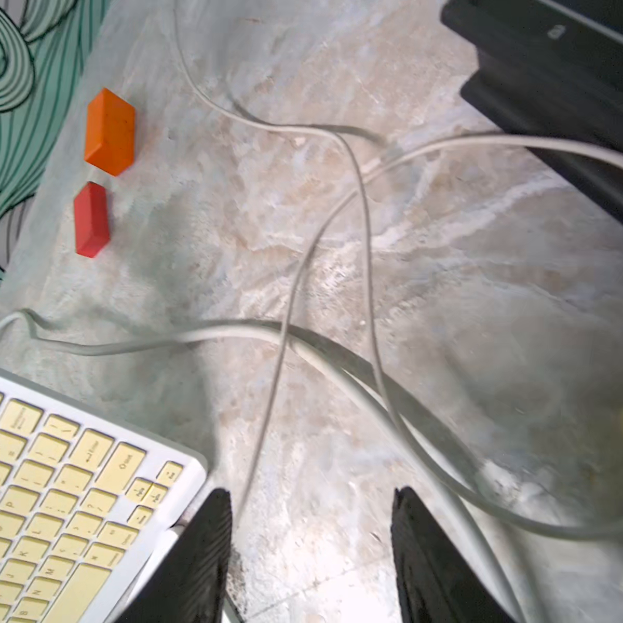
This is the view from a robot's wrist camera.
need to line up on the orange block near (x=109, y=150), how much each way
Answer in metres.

left: 0.168 m / up: 0.067 m

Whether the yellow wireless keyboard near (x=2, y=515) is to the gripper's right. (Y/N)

N

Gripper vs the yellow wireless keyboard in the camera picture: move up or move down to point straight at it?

down

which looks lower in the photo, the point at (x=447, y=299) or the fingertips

the fingertips

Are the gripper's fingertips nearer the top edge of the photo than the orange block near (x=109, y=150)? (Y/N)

N

